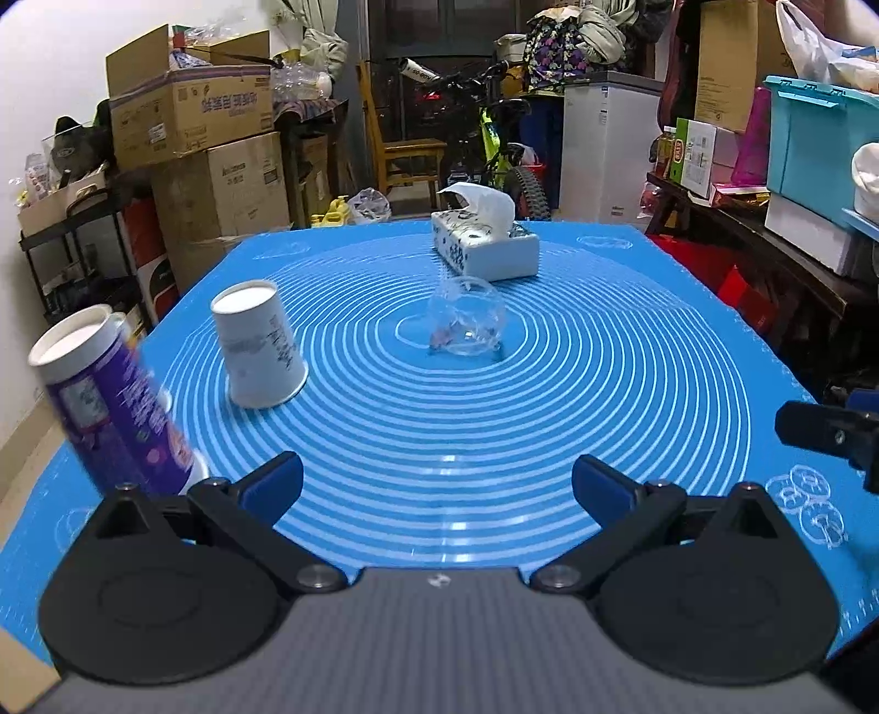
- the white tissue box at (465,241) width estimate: 5.7 centimetres.
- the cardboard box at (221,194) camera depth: 91.5 centimetres.
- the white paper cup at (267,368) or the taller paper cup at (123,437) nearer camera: The taller paper cup.
